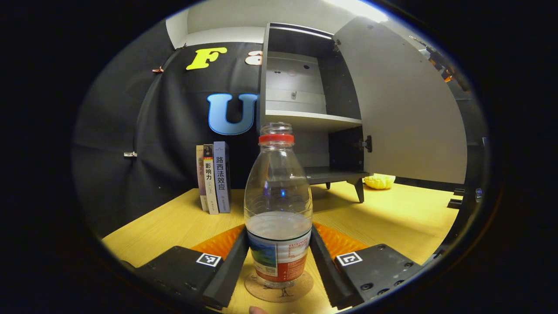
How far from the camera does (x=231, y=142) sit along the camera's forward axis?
754 mm

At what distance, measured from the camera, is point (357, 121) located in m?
0.40

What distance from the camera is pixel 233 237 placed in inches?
3.98

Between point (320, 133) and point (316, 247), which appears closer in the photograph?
point (316, 247)

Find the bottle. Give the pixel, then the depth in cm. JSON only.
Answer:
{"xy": [278, 209], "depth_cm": 9.7}

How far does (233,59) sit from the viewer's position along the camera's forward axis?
2.440 feet

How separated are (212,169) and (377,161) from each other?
51.3cm

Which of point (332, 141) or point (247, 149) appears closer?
point (332, 141)

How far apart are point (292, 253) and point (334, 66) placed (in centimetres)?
80.6

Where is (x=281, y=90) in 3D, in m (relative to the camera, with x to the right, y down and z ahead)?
(0.017, -0.391, 0.634)

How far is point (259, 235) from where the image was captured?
3.72 inches

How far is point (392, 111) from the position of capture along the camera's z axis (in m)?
0.28

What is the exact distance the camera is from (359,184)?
42.6cm

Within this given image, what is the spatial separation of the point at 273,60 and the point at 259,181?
853 mm

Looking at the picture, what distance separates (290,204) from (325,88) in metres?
0.78

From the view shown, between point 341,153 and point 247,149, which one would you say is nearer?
point 341,153

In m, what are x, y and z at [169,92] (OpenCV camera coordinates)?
(-0.729, -0.501, 0.618)

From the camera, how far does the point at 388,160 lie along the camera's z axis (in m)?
0.31

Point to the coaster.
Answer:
(279, 285)
